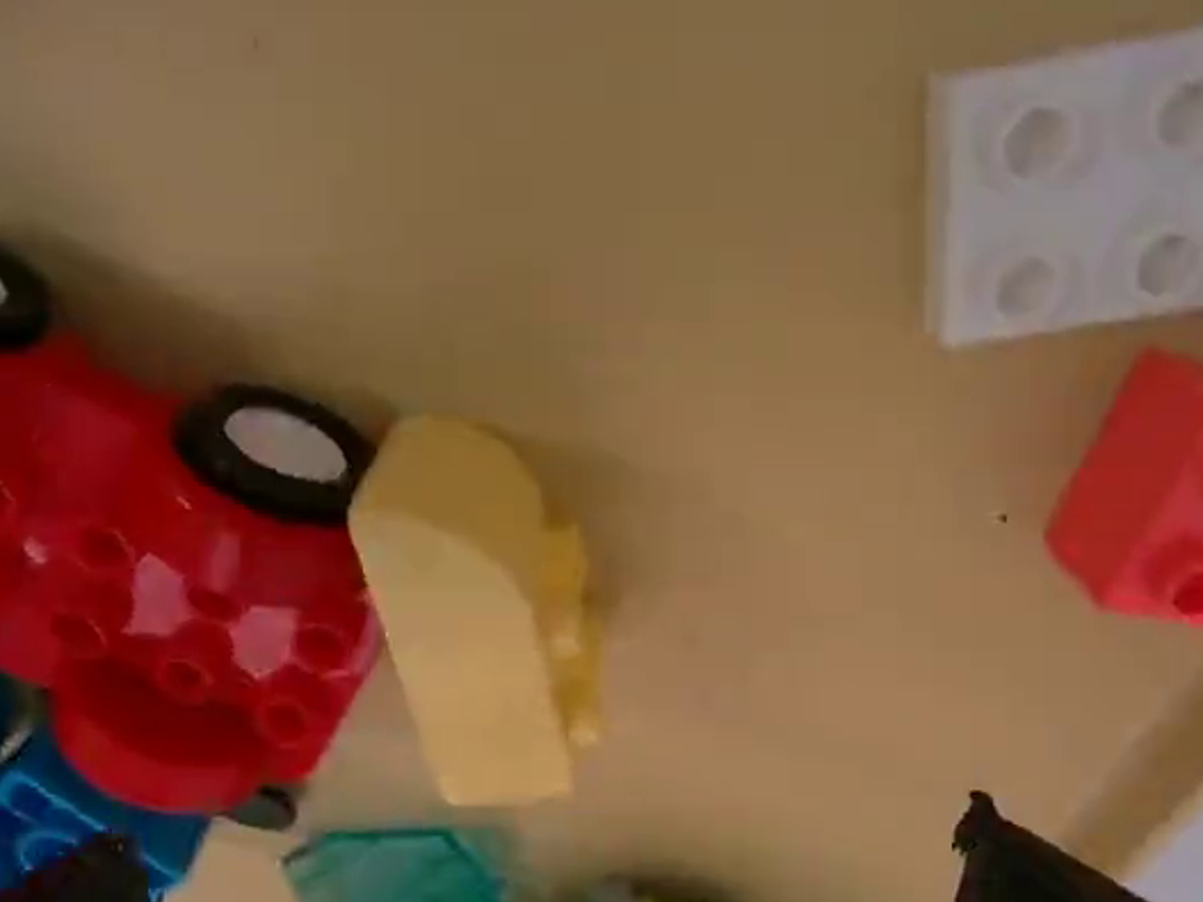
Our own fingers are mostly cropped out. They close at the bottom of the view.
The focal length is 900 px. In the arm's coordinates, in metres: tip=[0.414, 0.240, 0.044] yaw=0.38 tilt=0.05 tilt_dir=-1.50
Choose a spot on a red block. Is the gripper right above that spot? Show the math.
Red block: at (1174, 494)
Going straight down, the gripper lands at: (558, 700)
Offset right in the picture ≈ 0.080 m
Offset up in the picture ≈ 0.026 m
Picture right, in the arm's axes = (cos(yaw), sin(yaw)) = (cos(0.38), sin(0.38)) = (0.929, 0.371)
Picture up, in the arm's axes = (-sin(yaw), cos(yaw)) = (-0.371, 0.929)
Move = offset right × picture right + offset up × picture up = 0.080 × (0.929, 0.371) + 0.026 × (-0.371, 0.929) = (0.065, 0.054) m
Goal = tip + move = (0.414, 0.240) + (0.065, 0.054) = (0.479, 0.294) m
Length of the move = √(0.065² + 0.054²) = 0.085 m
Lined up (within 0.02 m)? 0.085 ≥ 0.02, so no
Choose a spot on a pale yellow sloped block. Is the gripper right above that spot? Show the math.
Pale yellow sloped block: at (464, 622)
Going straight down, the gripper lands at: (558, 700)
Offset right in the picture ≈ -0.012 m
Offset up in the picture ≈ 0.012 m
Picture right, in the arm's axes = (cos(yaw), sin(yaw)) = (cos(0.38), sin(0.38)) = (0.929, 0.371)
Picture up, in the arm's axes = (-sin(yaw), cos(yaw)) = (-0.371, 0.929)
Move = offset right × picture right + offset up × picture up = -0.012 × (0.929, 0.371) + 0.012 × (-0.371, 0.929) = (-0.016, 0.007) m
Goal = tip + move = (0.414, 0.240) + (-0.016, 0.007) = (0.398, 0.247) m
Length of the move = √((-0.016)² + 0.007²) = 0.017 m
Lined up (within 0.02 m)? 0.017 < 0.02, so yes
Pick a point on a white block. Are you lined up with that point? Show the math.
White block: at (1101, 176)
Going straight down, the gripper lands at: (558, 700)
Offset right in the picture ≈ 0.066 m
Offset up in the picture ≈ 0.064 m
Picture right, in the arm's axes = (cos(yaw), sin(yaw)) = (cos(0.38), sin(0.38)) = (0.929, 0.371)
Picture up, in the arm's axes = (-sin(yaw), cos(yaw)) = (-0.371, 0.929)
Move = offset right × picture right + offset up × picture up = 0.066 × (0.929, 0.371) + 0.064 × (-0.371, 0.929) = (0.038, 0.084) m
Goal = tip + move = (0.414, 0.240) + (0.038, 0.084) = (0.452, 0.324) m
Length of the move = √(0.038² + 0.084²) = 0.092 m
Lined up (within 0.02 m)? 0.092 ≥ 0.02, so no
